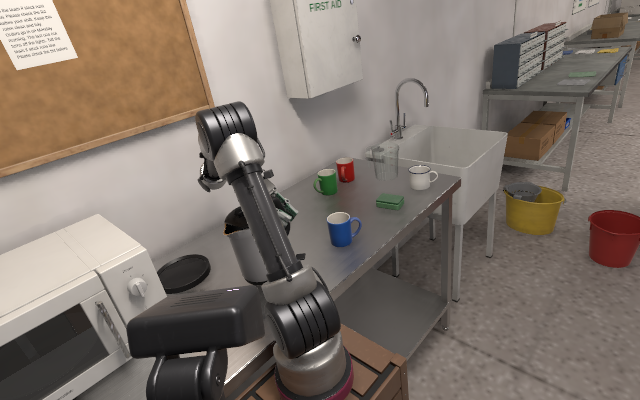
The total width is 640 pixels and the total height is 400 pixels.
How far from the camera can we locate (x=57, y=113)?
1.022 meters

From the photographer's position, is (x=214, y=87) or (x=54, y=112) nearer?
(x=54, y=112)

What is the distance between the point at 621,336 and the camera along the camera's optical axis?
5.896ft

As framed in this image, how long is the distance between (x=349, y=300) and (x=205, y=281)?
102.2cm

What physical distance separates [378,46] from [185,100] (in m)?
1.190

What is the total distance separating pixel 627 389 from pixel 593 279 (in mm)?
735

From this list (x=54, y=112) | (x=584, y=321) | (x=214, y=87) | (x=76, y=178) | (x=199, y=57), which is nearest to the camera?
(x=54, y=112)

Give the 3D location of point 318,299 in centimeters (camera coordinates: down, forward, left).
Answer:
(19.9, 73.7, 0.3)

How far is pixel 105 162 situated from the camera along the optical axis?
3.786 ft

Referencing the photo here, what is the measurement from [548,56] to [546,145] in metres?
0.903

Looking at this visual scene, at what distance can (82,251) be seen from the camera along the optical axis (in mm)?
917

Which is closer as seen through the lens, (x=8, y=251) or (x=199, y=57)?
(x=8, y=251)

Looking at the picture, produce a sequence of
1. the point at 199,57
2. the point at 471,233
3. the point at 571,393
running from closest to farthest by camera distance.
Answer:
1. the point at 199,57
2. the point at 571,393
3. the point at 471,233

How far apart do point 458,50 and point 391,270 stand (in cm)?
168.0

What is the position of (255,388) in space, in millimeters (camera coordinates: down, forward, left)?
(446, 869, 153)

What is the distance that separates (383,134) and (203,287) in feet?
4.844

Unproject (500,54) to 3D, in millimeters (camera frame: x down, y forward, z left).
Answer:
(-1189, 3005, -1475)

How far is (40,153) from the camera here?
3.326 ft

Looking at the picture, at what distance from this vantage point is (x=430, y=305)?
1.890 meters

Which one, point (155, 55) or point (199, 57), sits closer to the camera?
point (155, 55)

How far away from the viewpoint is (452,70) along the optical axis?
2704 millimetres

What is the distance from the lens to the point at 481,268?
2.377 meters

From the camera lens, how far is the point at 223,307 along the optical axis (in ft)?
1.004
